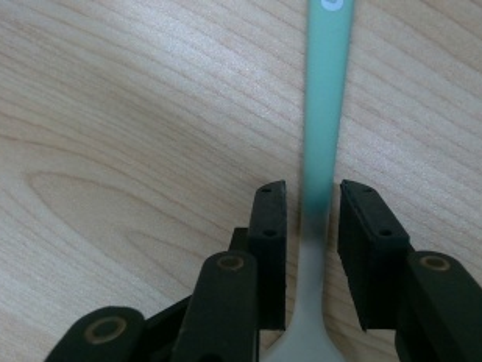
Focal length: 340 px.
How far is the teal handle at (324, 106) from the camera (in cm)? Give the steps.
Real span: about 1.2 cm
Endpoints: (304, 105), (340, 108)
Span in the image = sqrt((340 - 304)^2 + (108 - 105)^2) = 36 px
Distance = focal length * real span / span in the image = 340 * 1.2 / 36 = 11.3 cm
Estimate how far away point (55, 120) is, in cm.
11.6
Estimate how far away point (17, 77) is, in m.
0.115
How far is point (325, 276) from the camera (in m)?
0.107
